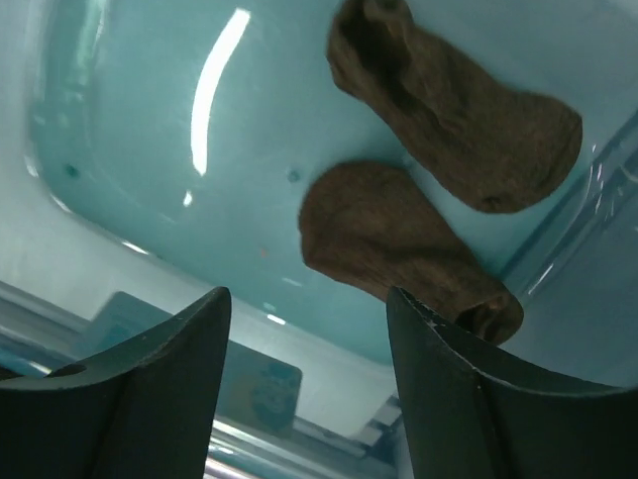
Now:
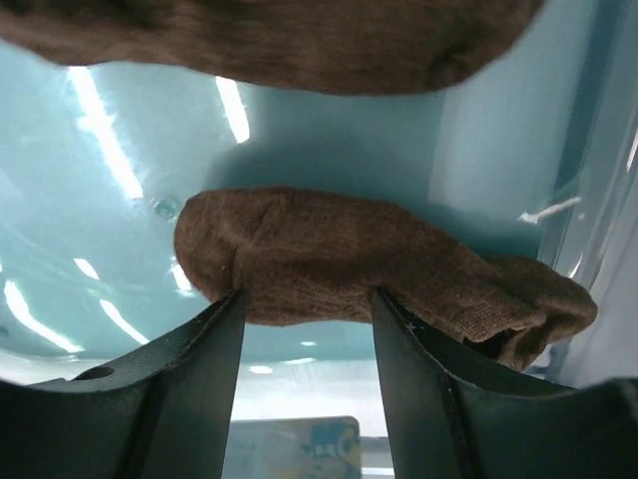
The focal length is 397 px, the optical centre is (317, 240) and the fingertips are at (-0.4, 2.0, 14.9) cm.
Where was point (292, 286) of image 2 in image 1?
[358, 251]
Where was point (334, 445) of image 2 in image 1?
[283, 379]
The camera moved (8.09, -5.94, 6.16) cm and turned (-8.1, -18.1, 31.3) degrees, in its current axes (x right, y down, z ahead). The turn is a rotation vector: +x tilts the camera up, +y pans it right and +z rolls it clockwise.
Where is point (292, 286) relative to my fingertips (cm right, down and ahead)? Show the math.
Match in image 1: (358, 251)
Lens distortion: small
With the camera's turn undone = (358, 251) rotated by (8.1, 18.1, -31.3) degrees = (472, 134)
Shift in x = 472 - 292 = 180 px
Pixels from centre = 472 - 317 = 155 px
Depth = (focal length * move right - pixels from centre * move ahead) / shift = (397 * 8.09 - 155 * 6.16) / 180 = (3211.73 - 954.8) / 180 = 2256.93 / 180 = 12.5 cm
Right of the camera = (x - centre x) * depth / focal length = (292 - 317) * 12.5 / 397 = -0.8 cm
Down from the camera = (y - centre y) * depth / focal length = (286 - 240) * 12.5 / 397 = 1.4 cm
From the fingertips = (right, down, depth) - fingertips = (-0.8, 1.4, 12.5) - (-0.4, 2.0, 14.9) = (-0.4, -0.6, -2.4) cm
Between the fingers? no
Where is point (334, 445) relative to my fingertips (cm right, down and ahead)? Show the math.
Match in image 1: (283, 379)
Lens distortion: small
With the camera's turn undone = (283, 379) rotated by (8.1, 18.1, -31.3) degrees = (467, 289)
Shift in y = 289 - 445 = -156 px
Pixels from centre = 289 - 240 = 49 px
Depth = (focal length * move down - pixels from centre * move ahead) / shift = (397 * (-5.94) - 49 * 6.16) / (-156) = (-2358.18 - 301.84) / (-156) = -2660.02 / (-156) = 17.1 cm
Right of the camera = (x - centre x) * depth / focal length = (334 - 317) * 17.1 / 397 = 0.7 cm
Down from the camera = (y - centre y) * depth / focal length = (445 - 240) * 17.1 / 397 = 8.8 cm
From the fingertips = (right, down, depth) - fingertips = (0.7, 8.8, 17.1) - (-0.4, 2.0, 14.9) = (1.1, 6.8, 2.2) cm
Between the fingers? no
